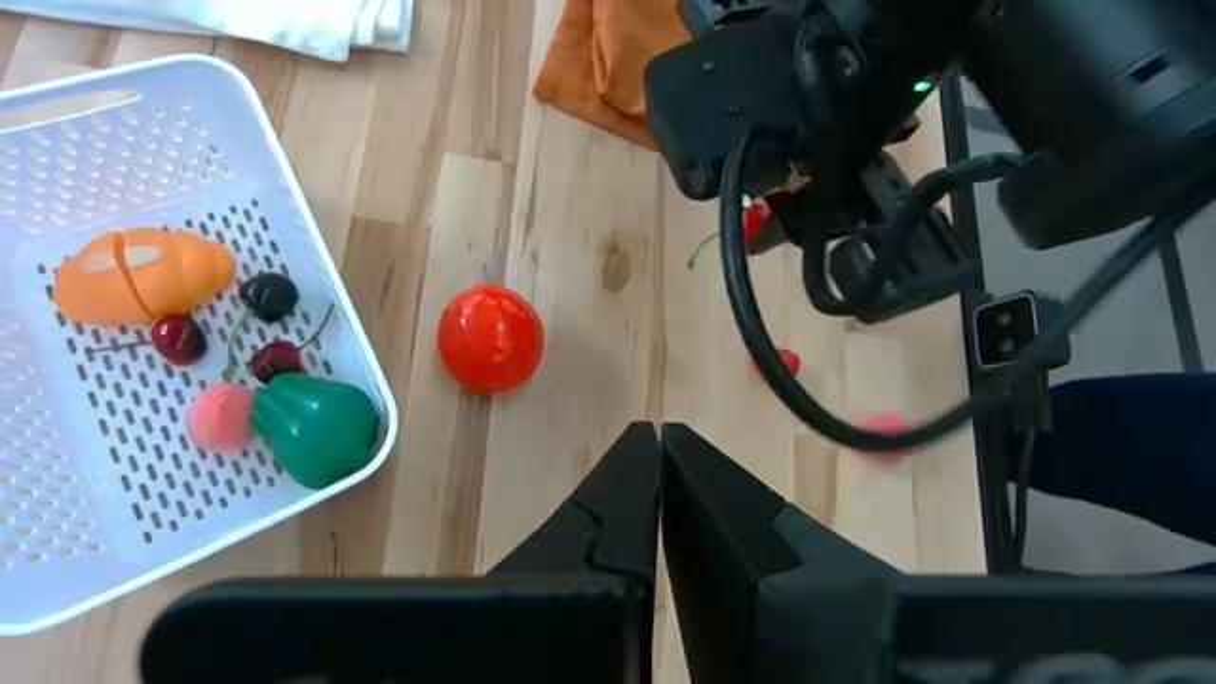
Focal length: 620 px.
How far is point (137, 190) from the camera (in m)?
0.30
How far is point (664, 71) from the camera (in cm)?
20.7
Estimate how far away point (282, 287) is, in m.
0.31
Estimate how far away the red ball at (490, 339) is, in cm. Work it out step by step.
Physical span: about 5.3 cm
Opposite edges: (490, 285), (490, 390)
Apparent span = 390 - 285 = 105 px
Depth = focal length * physical span / apparent span = 620 * 5.3 / 105 = 31.3 cm
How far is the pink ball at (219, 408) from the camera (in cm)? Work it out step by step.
Physical span: about 3.0 cm
Opposite edges: (218, 451), (221, 384)
Apparent span = sqrt((221 - 218)^2 + (451 - 384)^2) = 67 px
Depth = focal length * physical span / apparent span = 620 * 3.0 / 67 = 27.8 cm
